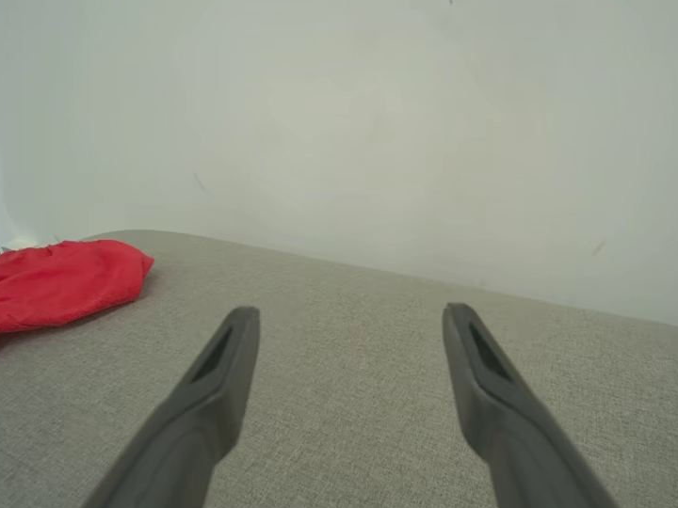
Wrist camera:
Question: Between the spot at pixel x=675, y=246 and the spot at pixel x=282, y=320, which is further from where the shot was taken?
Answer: spot at pixel x=675, y=246

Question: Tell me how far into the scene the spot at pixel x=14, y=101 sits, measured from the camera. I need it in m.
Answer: 0.906

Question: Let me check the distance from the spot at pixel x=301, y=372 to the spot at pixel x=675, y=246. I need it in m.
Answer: 0.395

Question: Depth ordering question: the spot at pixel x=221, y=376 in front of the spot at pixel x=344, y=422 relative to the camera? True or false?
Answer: true

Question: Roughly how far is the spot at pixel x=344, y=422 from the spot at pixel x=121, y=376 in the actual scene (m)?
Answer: 0.158

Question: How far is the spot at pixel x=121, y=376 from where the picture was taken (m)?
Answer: 0.305

